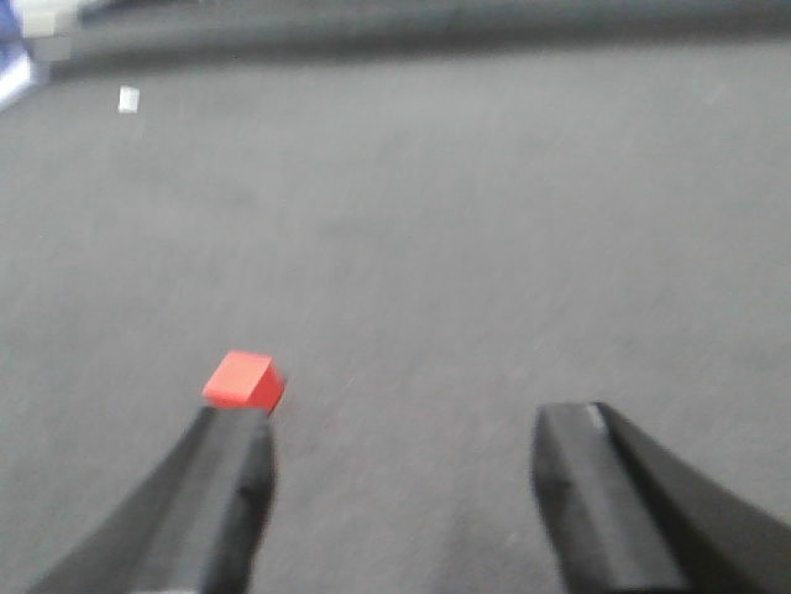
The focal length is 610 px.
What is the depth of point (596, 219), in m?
0.557
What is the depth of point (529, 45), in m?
0.888
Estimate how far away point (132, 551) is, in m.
0.077
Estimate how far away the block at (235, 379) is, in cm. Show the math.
Actual span ≈ 5.3 cm
Endpoints: (210, 376), (283, 386)
Span in pixels = sqrt((283 - 210)^2 + (386 - 376)^2) = 74 px
Depth = focal length * actual span / span in pixels = 610 * 5.3 / 74 = 43.7 cm
